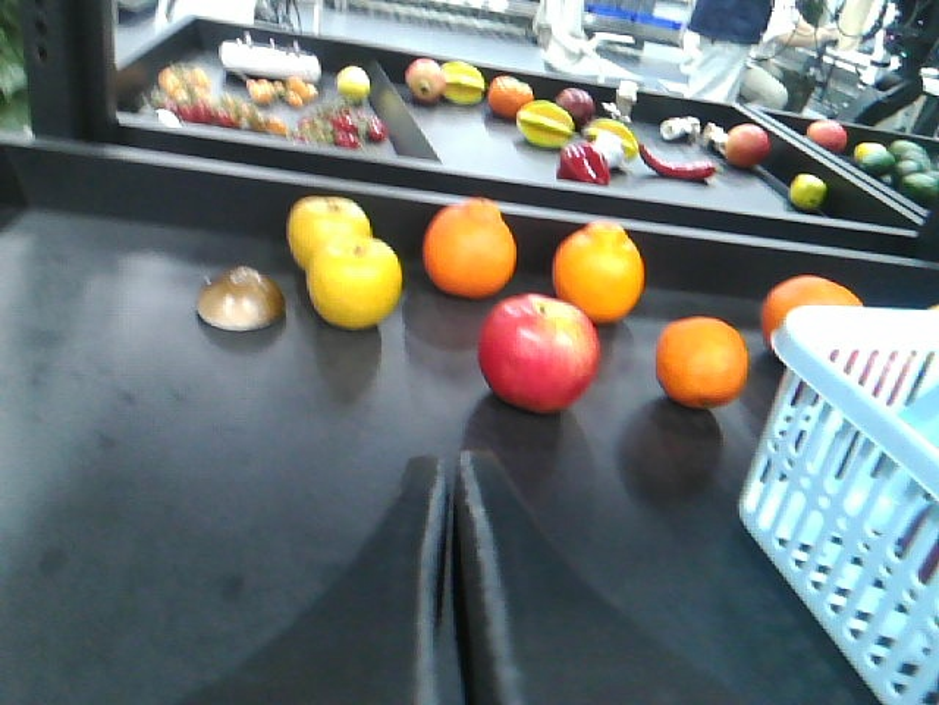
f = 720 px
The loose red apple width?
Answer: about 9.6 cm
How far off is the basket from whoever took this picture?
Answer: about 47.7 cm
